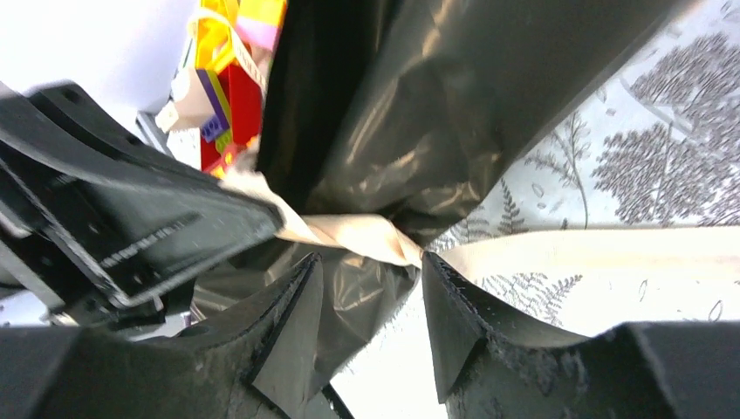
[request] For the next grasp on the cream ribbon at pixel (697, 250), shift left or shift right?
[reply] Relative to the gripper, the cream ribbon at pixel (697, 250) is on the right.
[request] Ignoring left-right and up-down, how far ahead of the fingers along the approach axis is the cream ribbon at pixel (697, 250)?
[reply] Ignoring sideways offset, the cream ribbon at pixel (697, 250) is ahead of the fingertips along the gripper's pointing direction by 1.7 cm.
